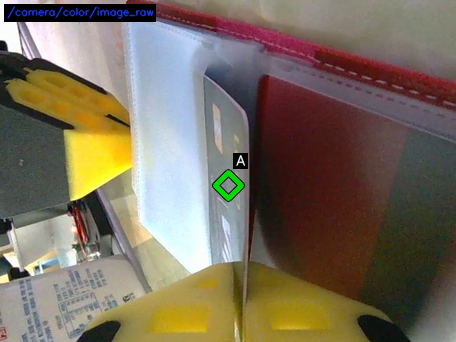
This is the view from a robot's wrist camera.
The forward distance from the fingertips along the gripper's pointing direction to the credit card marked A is 17 millimetres.
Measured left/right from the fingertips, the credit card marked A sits 3 millimetres left.
